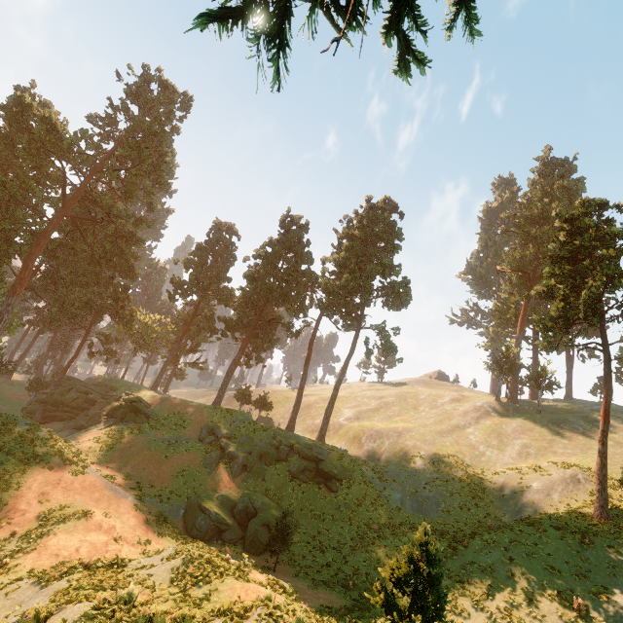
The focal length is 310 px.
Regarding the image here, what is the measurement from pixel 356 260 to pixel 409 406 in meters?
25.6

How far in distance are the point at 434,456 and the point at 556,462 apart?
417 inches

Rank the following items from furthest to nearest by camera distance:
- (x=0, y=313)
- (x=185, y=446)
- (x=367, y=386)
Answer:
(x=367, y=386) > (x=0, y=313) > (x=185, y=446)

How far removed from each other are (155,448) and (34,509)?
1103 cm

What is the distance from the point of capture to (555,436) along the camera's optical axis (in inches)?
1414

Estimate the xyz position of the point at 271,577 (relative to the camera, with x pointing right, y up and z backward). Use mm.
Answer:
(-1886, -12426, -14539)

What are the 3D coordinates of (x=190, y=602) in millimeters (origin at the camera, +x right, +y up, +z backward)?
(-4240, -10166, -10898)

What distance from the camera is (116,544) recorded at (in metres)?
17.4

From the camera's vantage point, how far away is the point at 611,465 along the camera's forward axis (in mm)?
29344

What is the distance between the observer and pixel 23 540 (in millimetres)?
15781

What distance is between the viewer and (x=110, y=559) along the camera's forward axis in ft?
45.4

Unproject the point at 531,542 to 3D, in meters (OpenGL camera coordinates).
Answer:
(13.09, -13.79, -18.58)

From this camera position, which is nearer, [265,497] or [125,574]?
[125,574]

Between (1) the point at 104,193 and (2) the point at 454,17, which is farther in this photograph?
(1) the point at 104,193

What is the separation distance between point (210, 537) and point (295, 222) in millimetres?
38013

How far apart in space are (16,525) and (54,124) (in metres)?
40.7

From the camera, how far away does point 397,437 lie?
38.9 metres

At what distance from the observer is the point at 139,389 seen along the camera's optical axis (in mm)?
44031

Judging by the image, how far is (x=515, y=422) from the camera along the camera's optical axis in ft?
130

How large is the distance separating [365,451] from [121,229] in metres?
47.6

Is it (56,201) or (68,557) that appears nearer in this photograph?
(68,557)

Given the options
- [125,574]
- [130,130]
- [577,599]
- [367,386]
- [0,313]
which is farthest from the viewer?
[367,386]

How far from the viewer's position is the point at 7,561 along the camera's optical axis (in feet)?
47.5
